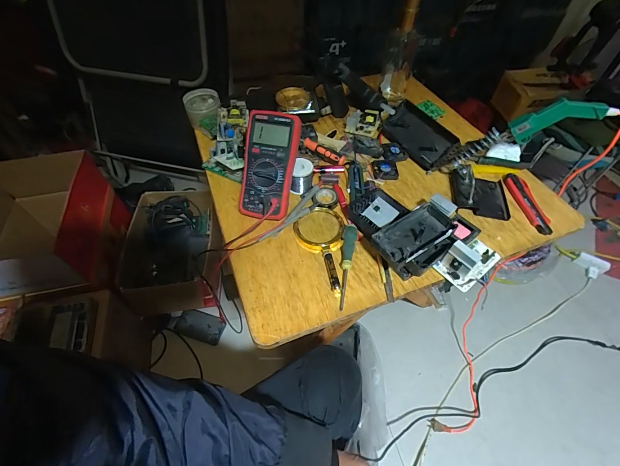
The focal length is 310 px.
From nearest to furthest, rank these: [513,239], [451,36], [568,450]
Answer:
1. [513,239]
2. [568,450]
3. [451,36]

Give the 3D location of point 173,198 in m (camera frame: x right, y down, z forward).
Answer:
(-0.473, -0.119, 1.068)

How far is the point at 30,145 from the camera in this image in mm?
1349

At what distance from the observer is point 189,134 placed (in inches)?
42.54

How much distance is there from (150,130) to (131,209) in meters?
0.284

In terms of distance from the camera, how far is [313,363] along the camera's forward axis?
1.737 feet

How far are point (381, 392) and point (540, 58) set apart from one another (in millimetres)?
1731

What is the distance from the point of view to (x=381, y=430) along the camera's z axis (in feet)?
2.592

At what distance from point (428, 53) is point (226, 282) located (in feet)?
4.382

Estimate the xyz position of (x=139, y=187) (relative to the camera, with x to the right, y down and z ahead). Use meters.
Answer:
(-0.687, -0.182, 1.241)

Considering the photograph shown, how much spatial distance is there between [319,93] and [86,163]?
0.696 m

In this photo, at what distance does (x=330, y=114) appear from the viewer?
2.535 ft

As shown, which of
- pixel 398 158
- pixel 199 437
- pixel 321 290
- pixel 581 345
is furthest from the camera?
pixel 581 345

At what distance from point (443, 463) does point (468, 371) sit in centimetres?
25.5

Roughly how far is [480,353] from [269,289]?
2.657 feet

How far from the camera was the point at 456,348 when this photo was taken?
97.0 centimetres

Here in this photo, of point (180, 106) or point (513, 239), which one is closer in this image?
point (513, 239)

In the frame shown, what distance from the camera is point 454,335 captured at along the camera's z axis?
0.994 metres

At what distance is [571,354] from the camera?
950 mm

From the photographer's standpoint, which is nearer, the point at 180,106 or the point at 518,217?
the point at 518,217

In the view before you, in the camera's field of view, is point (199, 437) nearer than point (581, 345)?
Yes

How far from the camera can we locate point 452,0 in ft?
4.108

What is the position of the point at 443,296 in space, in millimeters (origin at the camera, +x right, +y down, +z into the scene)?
(456, 216, 1055)
